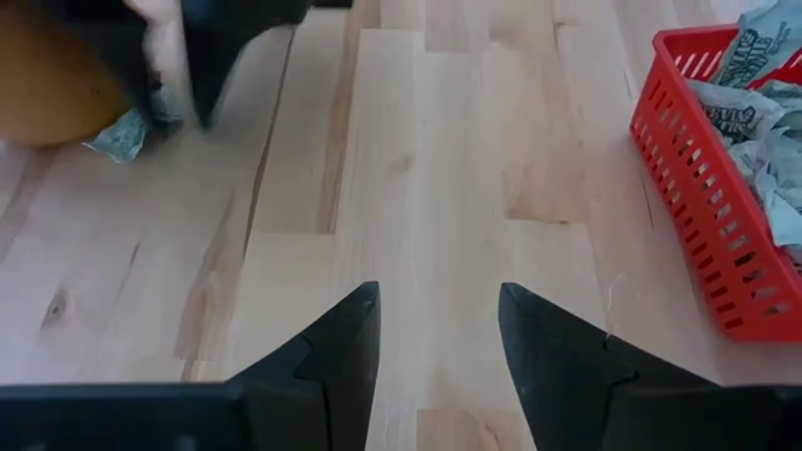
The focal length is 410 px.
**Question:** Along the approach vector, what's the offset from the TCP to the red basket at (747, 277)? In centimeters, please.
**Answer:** approx. 5.0 cm

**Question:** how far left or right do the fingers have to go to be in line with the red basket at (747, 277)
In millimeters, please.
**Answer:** 129 mm right

